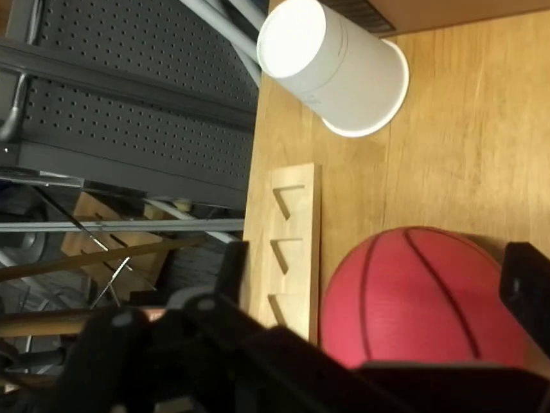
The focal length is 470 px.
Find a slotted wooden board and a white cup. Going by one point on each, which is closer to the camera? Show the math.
Slotted wooden board: at (136, 280), depth ≈ 164.9 cm
White cup: at (339, 67), depth ≈ 33.1 cm
Compare the depths: 33.1 < 164.9
Answer: white cup
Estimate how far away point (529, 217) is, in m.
0.318
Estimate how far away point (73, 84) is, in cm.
85.2
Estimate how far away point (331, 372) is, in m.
0.085
